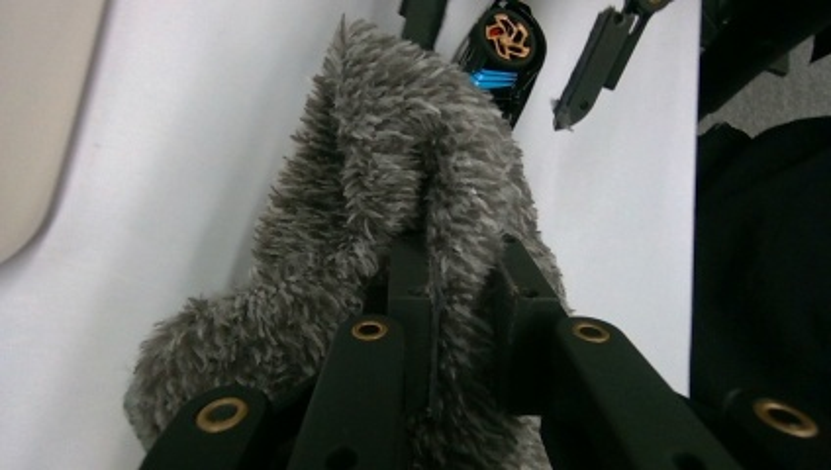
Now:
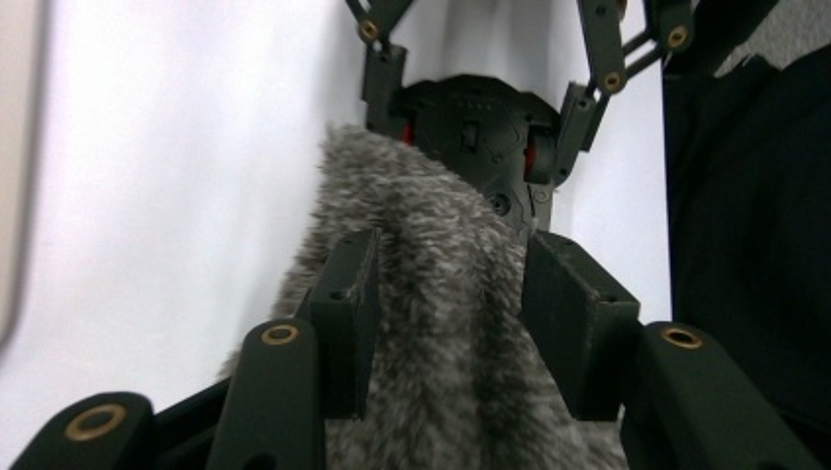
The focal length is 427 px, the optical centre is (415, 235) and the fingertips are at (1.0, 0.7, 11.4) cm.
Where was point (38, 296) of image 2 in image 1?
[76, 196]
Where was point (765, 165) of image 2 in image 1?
[747, 208]
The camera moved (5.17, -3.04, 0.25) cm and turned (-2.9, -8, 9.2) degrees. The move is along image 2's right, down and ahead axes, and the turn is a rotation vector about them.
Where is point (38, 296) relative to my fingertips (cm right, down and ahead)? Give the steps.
In image 1: (76, 196)
Lens distortion: small
Without the rotation = (76, 196) rotated by (2.9, 8, -9.2) degrees = (160, 224)
Disparity in x = 160 - 38 = 122 px
Pixels from centre = 160 - 415 = -255 px
Depth = (focal length · move right - pixels from centre · move ahead) / disparity = (427 · 5.17 - (-255) · 0.25) / 122 = (2207.59 - (-63.75)) / 122 = 2271.34 / 122 = 18.6 cm
Right of the camera ≈ -16.6 cm
Down from the camera ≈ 2.7 cm
Offset = (right, down, depth) - fingertips = (-16.6, 2.7, 18.6) - (1.0, 0.7, 11.4) = (-17.6, 2.0, 7.2) cm
Would the fingertips close on that exact spot? no
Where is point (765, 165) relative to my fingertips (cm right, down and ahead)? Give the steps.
In image 1: (747, 208)
Lens distortion: small
Without the rotation = (747, 208) rotated by (2.9, 8, -9.2) degrees = (846, 116)
Disparity in x = 846 - 765 = 81 px
Pixels from centre = 846 - 415 = 431 px
Depth = (focal length · move right - pixels from centre · move ahead) / disparity = (427 · 5.17 - 431 · 0.25) / 81 = (2207.59 - 107.75) / 81 = 2099.84 / 81 = 25.9 cm
Right of the camera ≈ 21.5 cm
Down from the camera ≈ -4.3 cm
Offset = (right, down, depth) - fingertips = (21.5, -4.3, 25.9) - (1.0, 0.7, 11.4) = (20.5, -5.0, 14.5) cm
Would the fingertips close on that exact spot? no
